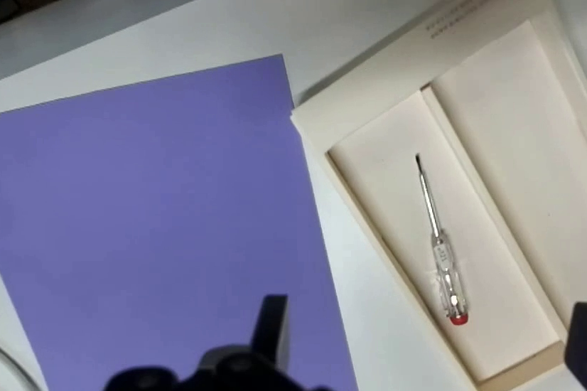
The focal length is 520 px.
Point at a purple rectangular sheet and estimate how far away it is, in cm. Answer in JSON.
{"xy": [136, 182], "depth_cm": 39.9}
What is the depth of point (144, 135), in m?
0.388
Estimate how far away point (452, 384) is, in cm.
45.7
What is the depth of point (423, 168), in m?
0.397
